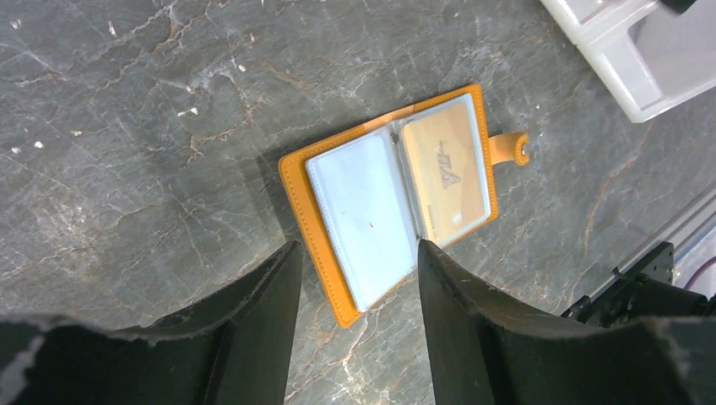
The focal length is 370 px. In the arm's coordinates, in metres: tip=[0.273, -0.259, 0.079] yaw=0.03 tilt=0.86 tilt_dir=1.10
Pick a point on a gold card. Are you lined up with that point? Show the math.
Gold card: at (443, 174)
Spot straight below the gripper: (313, 226)
Error right in the picture ~ 0.097 m
Error up in the picture ~ 0.023 m
Picture right, in the arm's axes = (cos(yaw), sin(yaw)) = (cos(0.03), sin(0.03)) = (1.000, 0.030)
Picture up, in the arm's axes = (-sin(yaw), cos(yaw)) = (-0.030, 1.000)
Move = error right * picture right + error up * picture up = 0.097 * (1.000, 0.030) + 0.023 * (-0.030, 1.000) = (0.096, 0.026) m
Target = tip + move = (0.273, -0.259) + (0.096, 0.026) = (0.369, -0.233) m
Length of the move = sqrt(0.096**2 + 0.026**2) = 0.099 m
Lined up (within 0.02 m)? 0.099 >= 0.02, so no
